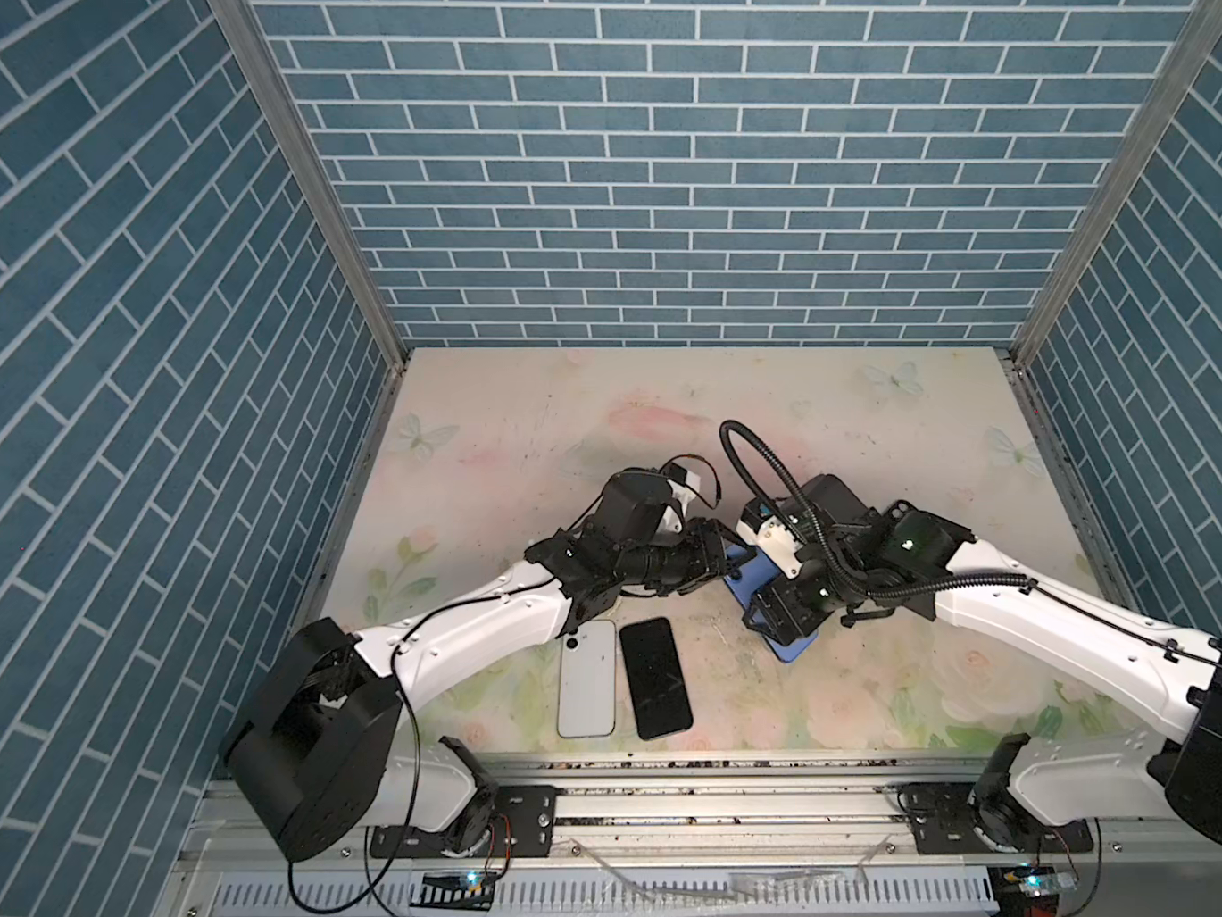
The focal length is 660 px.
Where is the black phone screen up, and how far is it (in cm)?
(650, 651), 89.3 cm
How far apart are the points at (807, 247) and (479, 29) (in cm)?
57.1
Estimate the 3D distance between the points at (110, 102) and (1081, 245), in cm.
129.0
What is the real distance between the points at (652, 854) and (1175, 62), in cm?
117.3
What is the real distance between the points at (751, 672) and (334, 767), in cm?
55.9
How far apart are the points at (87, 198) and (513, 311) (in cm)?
63.2
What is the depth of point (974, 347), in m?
1.25
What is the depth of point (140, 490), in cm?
67.6
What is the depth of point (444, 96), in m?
0.90
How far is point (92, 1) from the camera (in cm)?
62.4
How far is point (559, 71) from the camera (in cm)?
87.9
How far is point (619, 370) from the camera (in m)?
1.26
